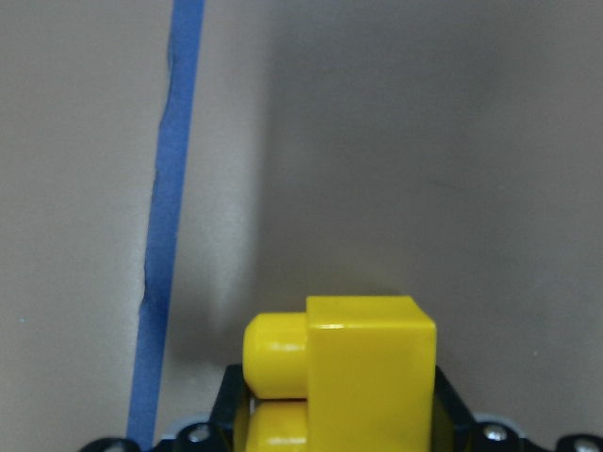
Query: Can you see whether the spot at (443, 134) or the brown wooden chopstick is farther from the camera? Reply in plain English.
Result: I'd need a view that shows the brown wooden chopstick, and this one doesn't.
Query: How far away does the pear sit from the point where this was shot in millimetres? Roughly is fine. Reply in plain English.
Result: I can't see the pear here.
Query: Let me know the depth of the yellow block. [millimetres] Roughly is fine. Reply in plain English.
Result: Looks like 127mm.
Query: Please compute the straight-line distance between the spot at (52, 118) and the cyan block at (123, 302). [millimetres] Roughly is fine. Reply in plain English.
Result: I don't see a cyan block.
